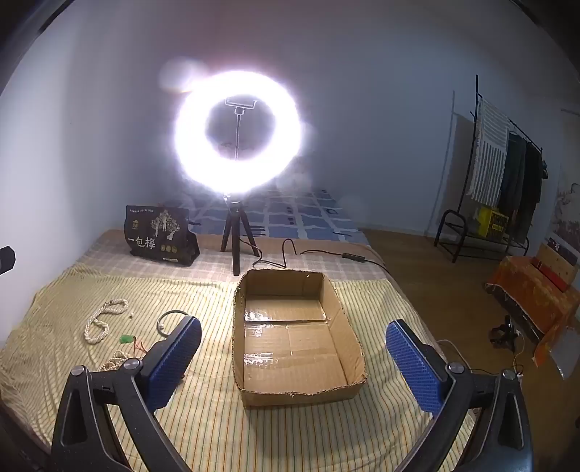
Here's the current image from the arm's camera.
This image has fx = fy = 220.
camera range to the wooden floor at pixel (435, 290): 1169 millimetres
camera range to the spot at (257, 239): 725 millimetres
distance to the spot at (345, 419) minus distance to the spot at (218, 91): -133 millimetres
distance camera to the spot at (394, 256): 1519 millimetres
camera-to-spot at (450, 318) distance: 936 millimetres
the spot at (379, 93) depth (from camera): 1404 millimetres
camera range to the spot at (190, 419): 214 millimetres
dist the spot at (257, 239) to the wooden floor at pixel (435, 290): 1133 millimetres
